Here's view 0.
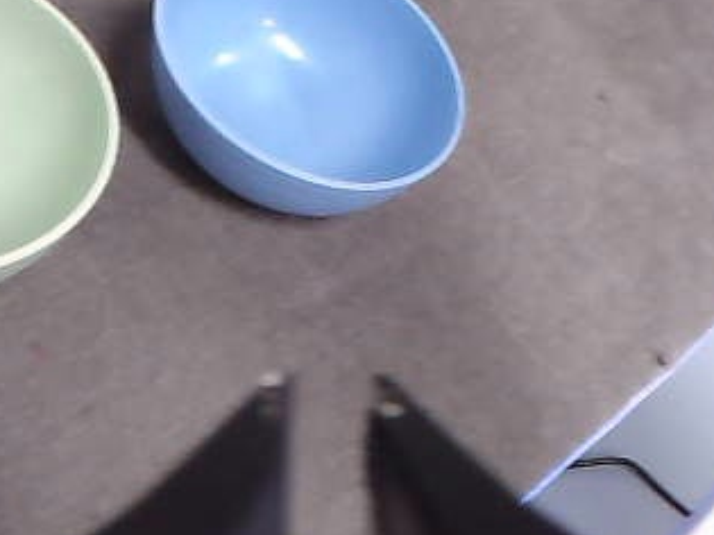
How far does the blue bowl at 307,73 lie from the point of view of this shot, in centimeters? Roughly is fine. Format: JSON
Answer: {"answer_cm": 47}
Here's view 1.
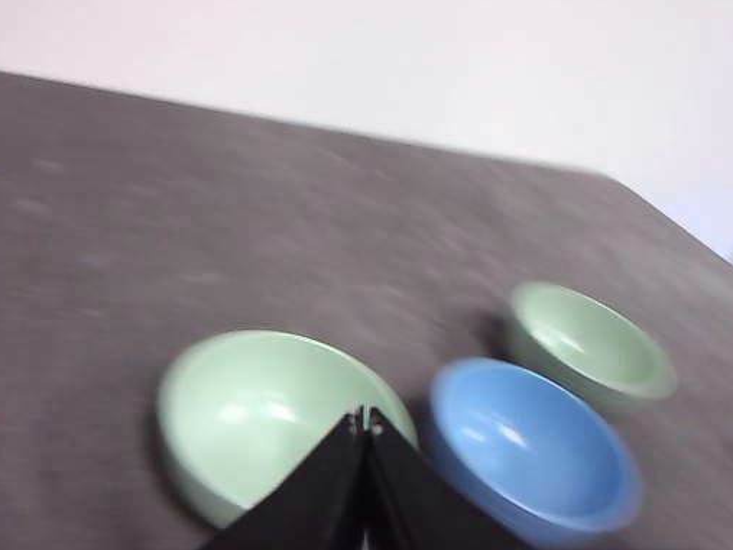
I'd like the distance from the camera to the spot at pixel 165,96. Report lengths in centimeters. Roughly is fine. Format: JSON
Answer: {"answer_cm": 78}
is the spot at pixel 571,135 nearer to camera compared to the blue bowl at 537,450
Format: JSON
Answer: {"answer": false}
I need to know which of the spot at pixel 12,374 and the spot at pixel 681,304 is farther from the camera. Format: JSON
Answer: {"answer": "spot at pixel 681,304"}
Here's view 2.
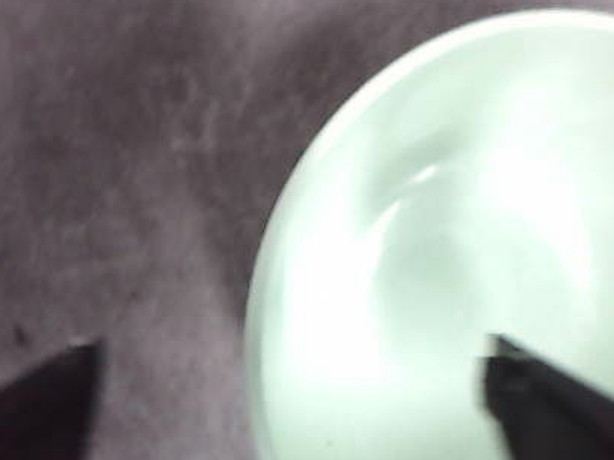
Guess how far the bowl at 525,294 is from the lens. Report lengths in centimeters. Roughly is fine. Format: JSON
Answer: {"answer_cm": 19}
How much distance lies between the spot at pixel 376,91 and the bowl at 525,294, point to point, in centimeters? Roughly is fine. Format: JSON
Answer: {"answer_cm": 9}
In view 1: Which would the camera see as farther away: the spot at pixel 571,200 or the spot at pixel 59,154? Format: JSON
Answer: {"answer": "spot at pixel 571,200"}
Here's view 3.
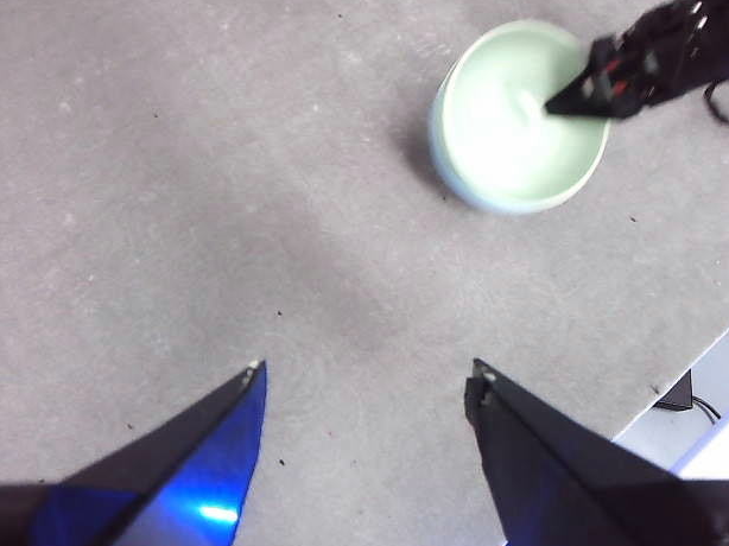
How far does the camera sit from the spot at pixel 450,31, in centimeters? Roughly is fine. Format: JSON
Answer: {"answer_cm": 60}
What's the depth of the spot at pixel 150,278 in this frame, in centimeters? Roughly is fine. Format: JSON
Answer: {"answer_cm": 48}
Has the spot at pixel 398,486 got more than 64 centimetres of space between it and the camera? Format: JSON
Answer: {"answer": false}
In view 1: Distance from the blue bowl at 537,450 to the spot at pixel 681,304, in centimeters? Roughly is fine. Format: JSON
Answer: {"answer_cm": 47}
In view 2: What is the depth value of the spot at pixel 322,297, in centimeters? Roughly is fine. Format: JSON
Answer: {"answer_cm": 18}
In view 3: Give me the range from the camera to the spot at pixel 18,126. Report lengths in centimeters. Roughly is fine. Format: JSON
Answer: {"answer_cm": 53}
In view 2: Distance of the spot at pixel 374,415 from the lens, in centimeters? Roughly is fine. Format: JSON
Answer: {"answer_cm": 18}
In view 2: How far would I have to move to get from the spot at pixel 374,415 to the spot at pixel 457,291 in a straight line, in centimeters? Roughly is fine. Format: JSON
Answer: {"answer_cm": 4}
